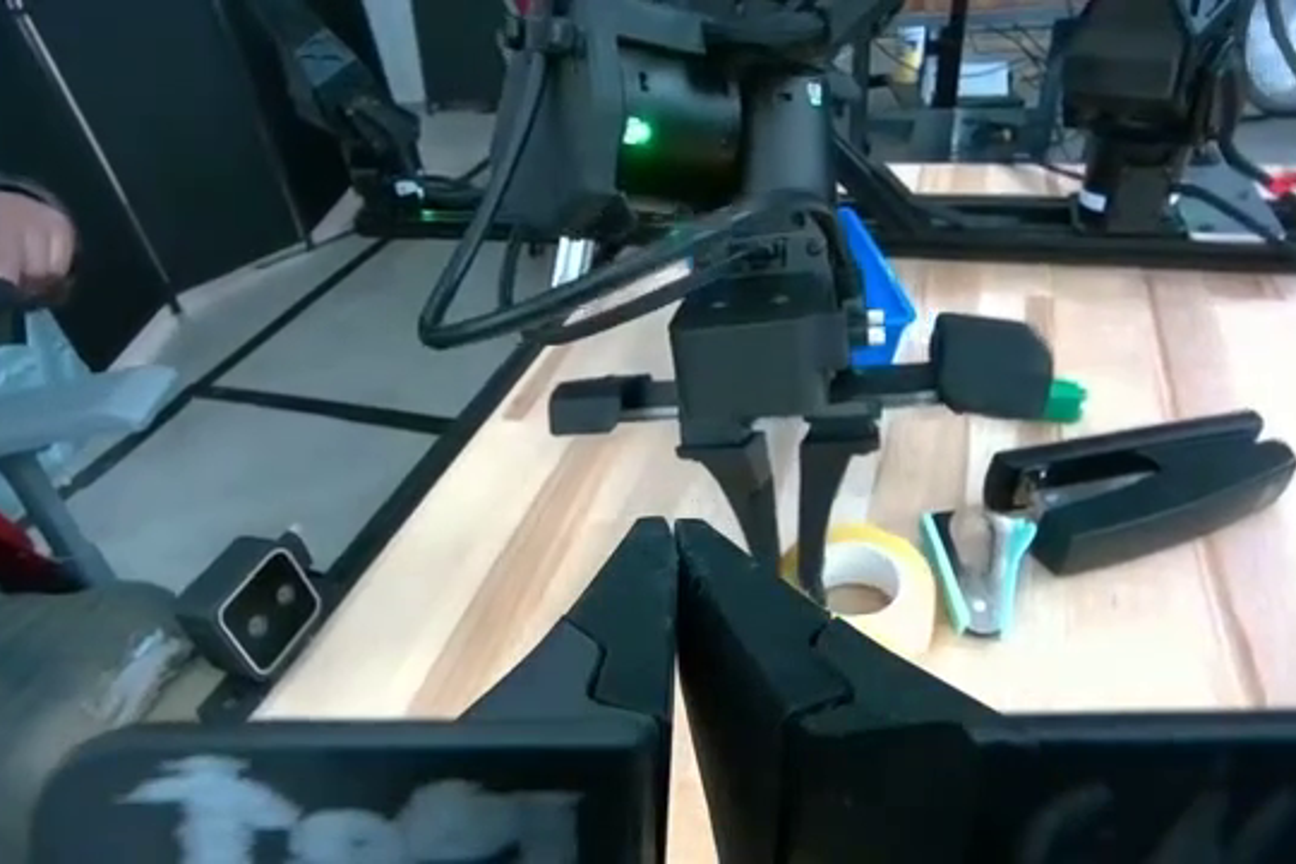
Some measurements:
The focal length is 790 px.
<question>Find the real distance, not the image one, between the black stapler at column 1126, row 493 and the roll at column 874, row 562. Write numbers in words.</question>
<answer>Eleven centimetres</answer>
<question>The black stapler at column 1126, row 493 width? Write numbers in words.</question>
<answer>Five centimetres</answer>
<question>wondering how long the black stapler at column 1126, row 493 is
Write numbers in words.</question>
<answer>Eleven centimetres</answer>
